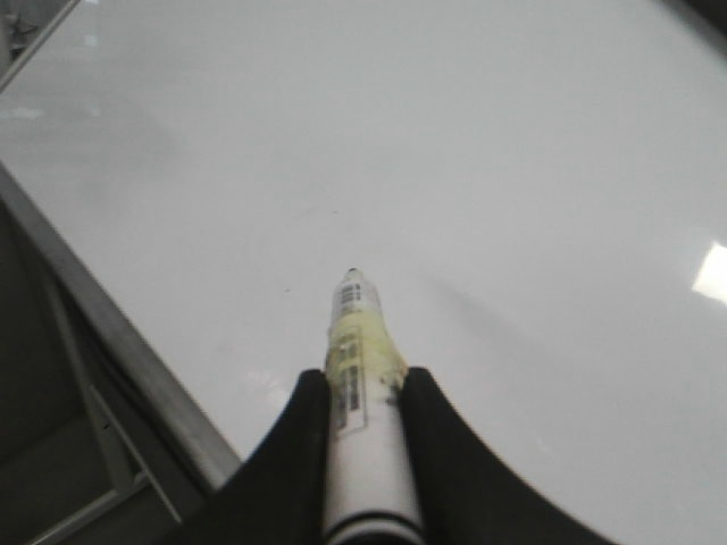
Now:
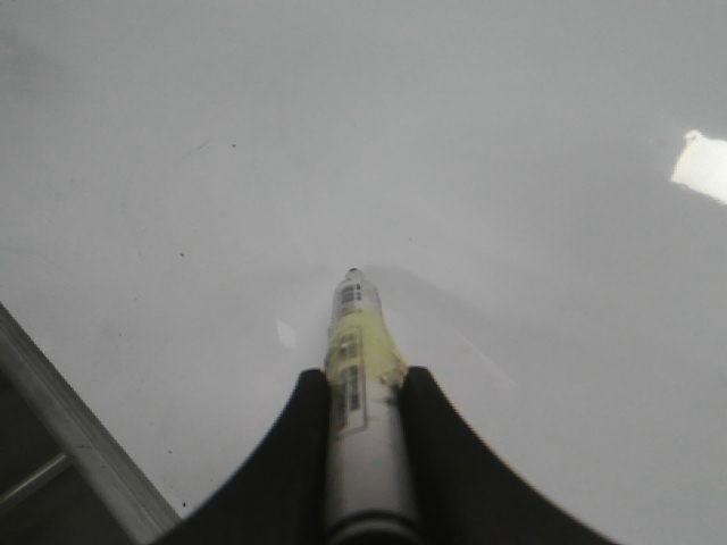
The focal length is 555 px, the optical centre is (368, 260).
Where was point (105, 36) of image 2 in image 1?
[234, 131]
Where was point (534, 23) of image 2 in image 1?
[561, 144]
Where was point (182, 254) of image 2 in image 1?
[286, 293]
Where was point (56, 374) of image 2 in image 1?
[175, 380]
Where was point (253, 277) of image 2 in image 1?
hidden
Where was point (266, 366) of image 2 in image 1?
hidden
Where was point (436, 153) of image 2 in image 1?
[486, 230]
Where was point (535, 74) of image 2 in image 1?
[561, 179]
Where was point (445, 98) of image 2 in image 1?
[495, 191]
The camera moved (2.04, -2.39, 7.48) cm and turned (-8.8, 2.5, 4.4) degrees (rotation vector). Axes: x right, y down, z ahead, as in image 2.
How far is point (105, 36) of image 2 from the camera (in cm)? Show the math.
Same point in image 1: (234, 131)
Lens distortion: small
Corrected for the turn = (234, 131) rotated by (8.8, -2.5, -4.4) degrees = (187, 47)
Shift in x = 187 - 105 = 82 px
Pixels from centre = 187 - 368 = -181 px
Depth = (focal length * move right - pixels from centre * move ahead) / shift = (555 * 2.04 - (-181) * 7.48) / 82 = (1132.2 - (-1353.88)) / 82 = 2486.08 / 82 = 30.3 cm
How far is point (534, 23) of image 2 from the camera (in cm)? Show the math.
Same point in image 1: (561, 144)
Lens distortion: small
Corrected for the turn = (561, 144) rotated by (8.8, -2.5, -4.4) degrees = (530, 39)
Shift in y = 39 - 23 = 16 px
Pixels from centre = 39 - 260 = -221 px
Depth = (focal length * move down - pixels from centre * move ahead) / shift = (555 * (-2.39) - (-221) * 7.48) / 16 = (-1326.45 - (-1653.08)) / 16 = 326.63 / 16 = 20.4 cm
